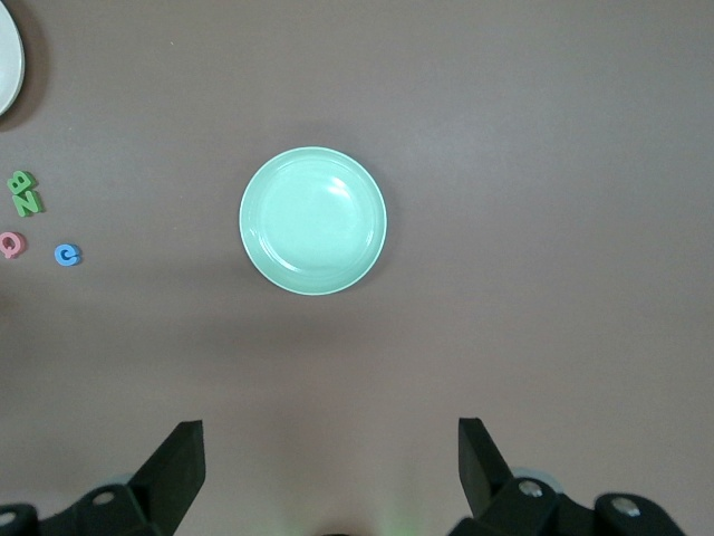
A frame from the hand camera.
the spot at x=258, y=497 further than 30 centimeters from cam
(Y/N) Y
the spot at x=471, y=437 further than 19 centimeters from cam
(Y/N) N
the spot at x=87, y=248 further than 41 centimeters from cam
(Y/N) Y
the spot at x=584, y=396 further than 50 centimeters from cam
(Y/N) Y
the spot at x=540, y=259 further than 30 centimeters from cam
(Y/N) Y
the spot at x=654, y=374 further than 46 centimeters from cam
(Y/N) Y
